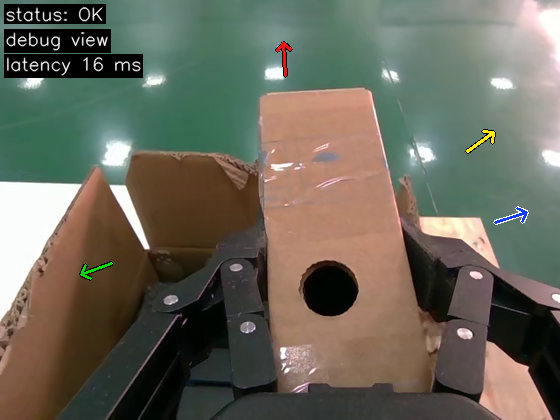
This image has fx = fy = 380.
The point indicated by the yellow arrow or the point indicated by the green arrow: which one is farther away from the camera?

The point indicated by the yellow arrow.

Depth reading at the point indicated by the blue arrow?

1.54 m.

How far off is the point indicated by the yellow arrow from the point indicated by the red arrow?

1.25 m.

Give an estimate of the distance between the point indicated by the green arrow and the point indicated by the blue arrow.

1.71 m.

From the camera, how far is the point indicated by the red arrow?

2.20 m.

